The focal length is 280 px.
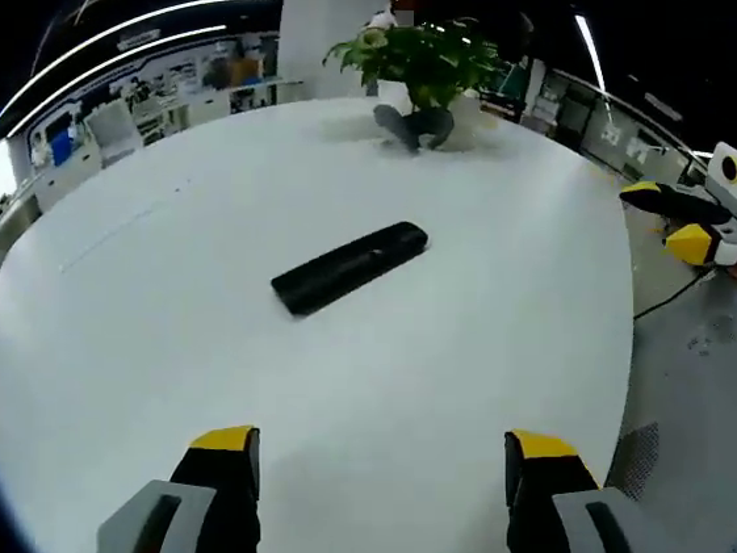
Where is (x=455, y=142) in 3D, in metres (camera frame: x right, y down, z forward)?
(0.182, -0.294, 0.533)

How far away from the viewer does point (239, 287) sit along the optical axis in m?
0.218

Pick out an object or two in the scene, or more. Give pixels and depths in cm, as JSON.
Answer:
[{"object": "black remote control", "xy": [350, 267], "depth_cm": 22.3}, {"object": "white table", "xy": [149, 336], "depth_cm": 17.2}]

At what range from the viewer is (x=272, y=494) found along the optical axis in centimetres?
11.1

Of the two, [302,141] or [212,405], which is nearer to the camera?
[212,405]

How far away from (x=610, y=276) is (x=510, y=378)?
0.873 feet

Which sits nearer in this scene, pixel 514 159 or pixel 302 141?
pixel 302 141

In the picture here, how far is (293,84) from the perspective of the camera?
2296 millimetres

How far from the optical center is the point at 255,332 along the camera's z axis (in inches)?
7.39

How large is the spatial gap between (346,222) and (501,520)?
294 millimetres

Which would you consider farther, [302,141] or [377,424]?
[302,141]

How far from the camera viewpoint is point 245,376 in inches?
6.41

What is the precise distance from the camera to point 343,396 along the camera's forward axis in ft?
0.526

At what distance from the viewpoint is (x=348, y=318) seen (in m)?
0.204

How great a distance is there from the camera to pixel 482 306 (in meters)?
0.221

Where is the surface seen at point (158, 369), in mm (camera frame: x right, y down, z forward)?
(-158, 65, 155)

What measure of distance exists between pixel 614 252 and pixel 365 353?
443 mm

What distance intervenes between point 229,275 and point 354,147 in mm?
359
